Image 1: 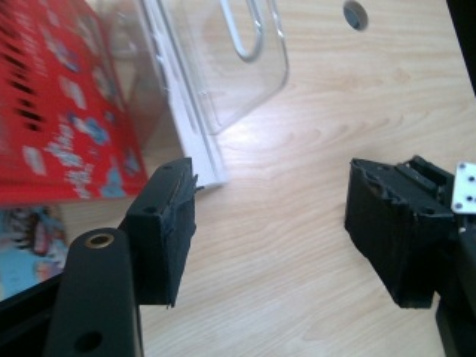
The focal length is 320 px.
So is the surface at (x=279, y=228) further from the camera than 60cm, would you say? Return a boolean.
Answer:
False
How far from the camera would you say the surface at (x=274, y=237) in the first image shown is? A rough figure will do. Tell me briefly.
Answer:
Roughly 36cm.
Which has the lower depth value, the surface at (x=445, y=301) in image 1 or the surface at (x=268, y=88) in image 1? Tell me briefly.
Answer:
The surface at (x=445, y=301) in image 1 is in front.
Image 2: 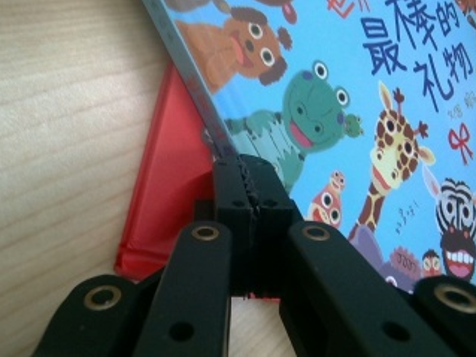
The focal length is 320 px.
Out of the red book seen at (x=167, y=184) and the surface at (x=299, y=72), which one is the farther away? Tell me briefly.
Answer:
The surface at (x=299, y=72), it's more distant.
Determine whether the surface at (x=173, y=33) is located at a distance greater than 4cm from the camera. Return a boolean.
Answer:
True
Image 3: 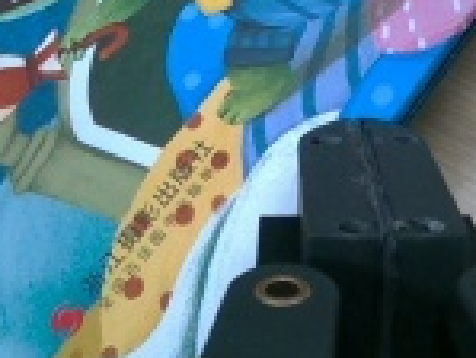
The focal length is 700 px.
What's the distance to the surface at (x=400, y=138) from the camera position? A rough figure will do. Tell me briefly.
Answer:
9cm from the camera.
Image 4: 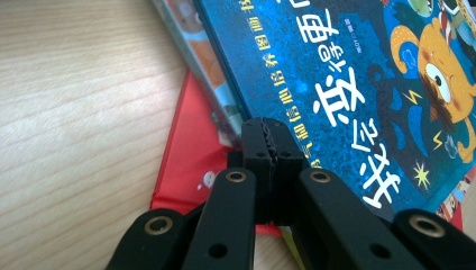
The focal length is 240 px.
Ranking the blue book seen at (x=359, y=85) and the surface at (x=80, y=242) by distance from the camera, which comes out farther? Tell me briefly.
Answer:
Probably the blue book seen at (x=359, y=85).
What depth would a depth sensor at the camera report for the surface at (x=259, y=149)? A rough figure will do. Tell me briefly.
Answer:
The camera is 8cm from the surface at (x=259, y=149).
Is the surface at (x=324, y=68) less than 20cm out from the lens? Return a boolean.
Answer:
True
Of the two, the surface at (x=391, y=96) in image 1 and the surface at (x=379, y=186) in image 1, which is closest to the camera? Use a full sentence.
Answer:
It looks like the surface at (x=379, y=186) in image 1 is nearer.
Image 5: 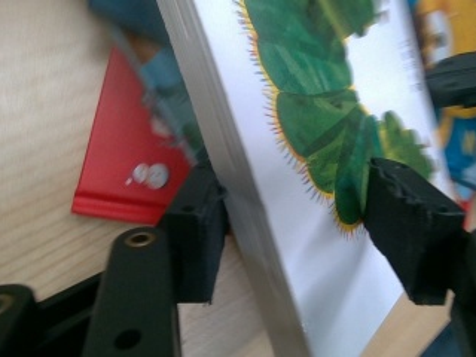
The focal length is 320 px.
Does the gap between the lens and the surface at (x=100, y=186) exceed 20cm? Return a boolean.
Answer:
False
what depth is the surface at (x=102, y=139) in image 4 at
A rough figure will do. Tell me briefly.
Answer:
It's roughly 10cm from the lens.
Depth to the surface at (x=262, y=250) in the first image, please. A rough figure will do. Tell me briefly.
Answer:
The depth is 35cm.
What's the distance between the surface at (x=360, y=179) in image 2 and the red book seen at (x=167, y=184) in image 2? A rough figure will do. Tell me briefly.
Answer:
Roughly 8cm.
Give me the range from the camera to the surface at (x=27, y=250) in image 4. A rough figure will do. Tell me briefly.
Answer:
Depth: 9cm.
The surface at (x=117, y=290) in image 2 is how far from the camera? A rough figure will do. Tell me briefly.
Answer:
Looks like 6cm.
